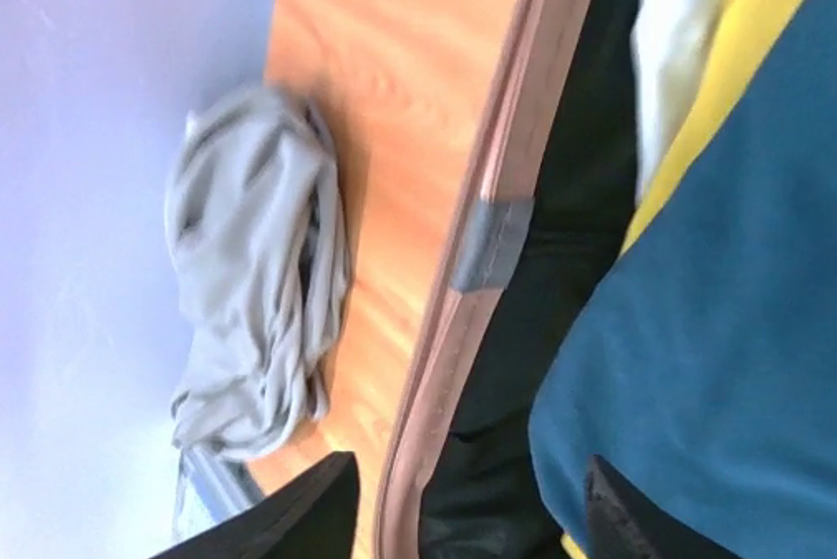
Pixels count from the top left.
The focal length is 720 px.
Q1. Sanity check: how long is the grey cloth really in inches? Digits only.
A1. 10.6

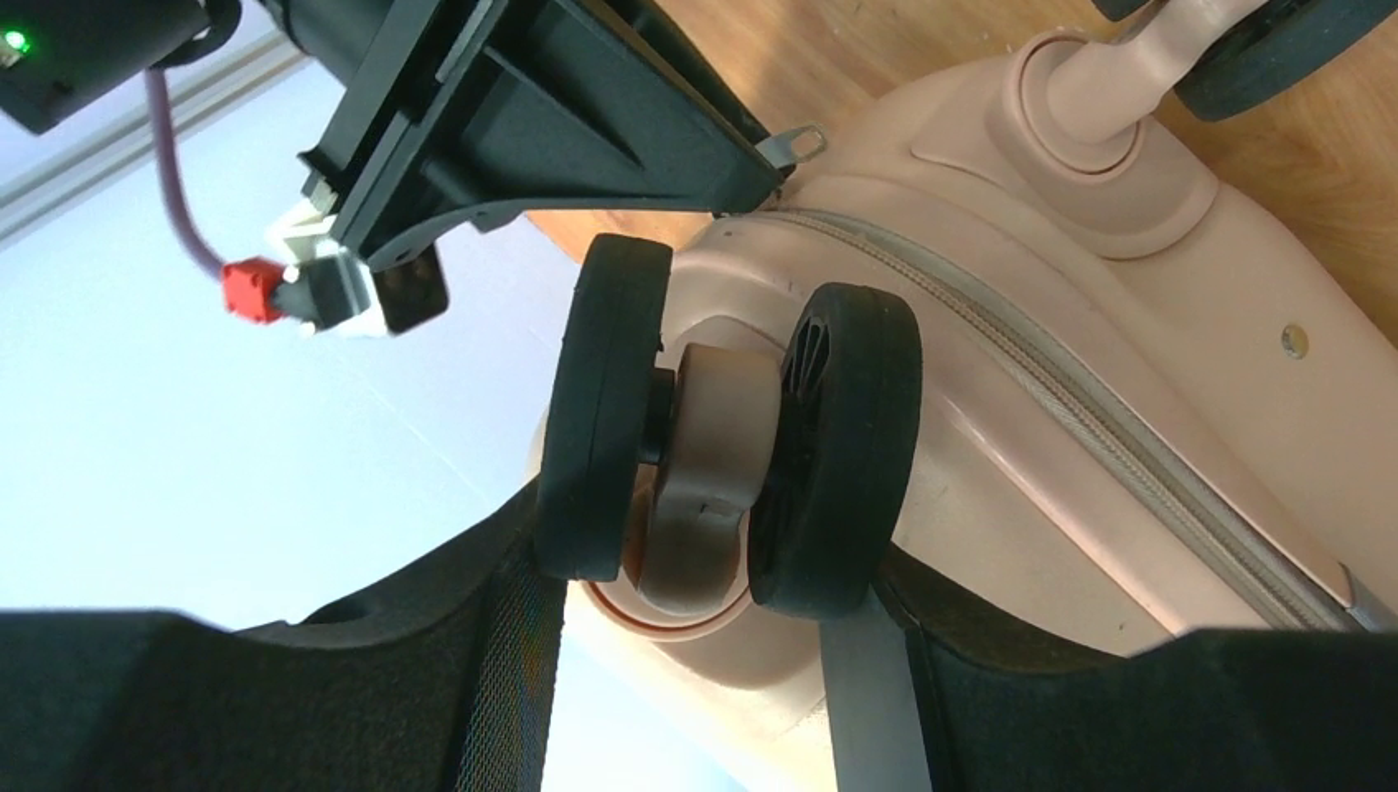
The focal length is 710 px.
Q2. Sanity check: how long is the small black wheel near (823,520) really in inches? Digits only.
A2. 1.9

